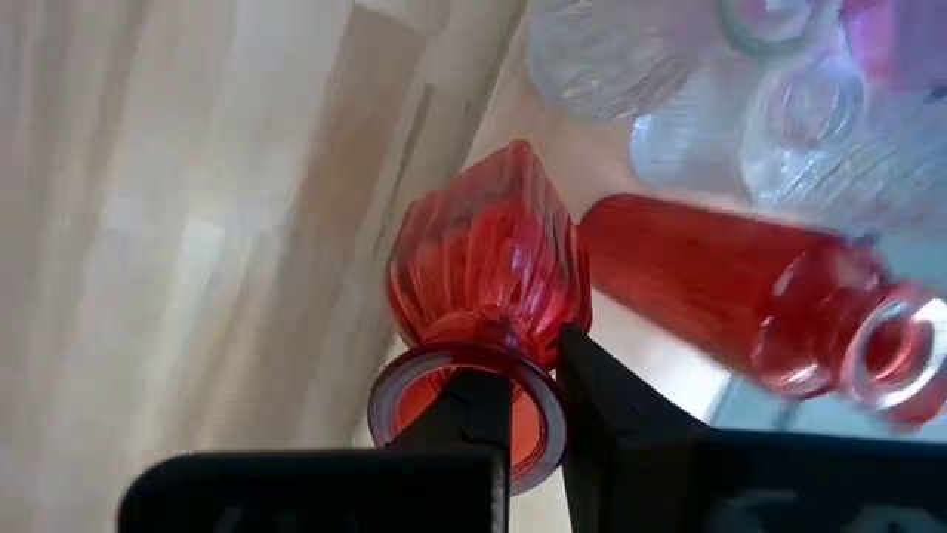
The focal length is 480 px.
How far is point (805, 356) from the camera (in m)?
0.127
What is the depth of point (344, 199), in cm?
24.5
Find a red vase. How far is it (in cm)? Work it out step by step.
Pixel: (489, 264)
Opposite edges: (388, 289), (560, 325)
Apparent span = √((560 - 388)² + (325 - 289)²) = 176 px
Actual span ≈ 4.3 cm
Distance = focal length · actual span / apparent span = 480 · 4.3 / 176 = 11.7 cm
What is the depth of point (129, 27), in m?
0.203
